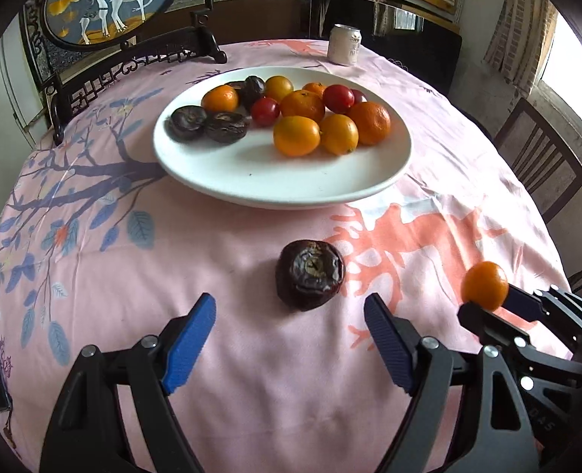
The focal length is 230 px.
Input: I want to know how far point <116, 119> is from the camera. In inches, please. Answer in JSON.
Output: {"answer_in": 9.9}
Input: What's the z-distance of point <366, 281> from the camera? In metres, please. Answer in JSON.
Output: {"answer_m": 0.153}
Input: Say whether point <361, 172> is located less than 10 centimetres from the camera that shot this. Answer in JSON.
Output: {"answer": false}
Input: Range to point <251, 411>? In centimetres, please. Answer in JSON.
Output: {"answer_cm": 10.5}
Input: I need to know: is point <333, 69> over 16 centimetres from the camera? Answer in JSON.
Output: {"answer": true}
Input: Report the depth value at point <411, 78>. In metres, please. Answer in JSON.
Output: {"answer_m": 0.365}
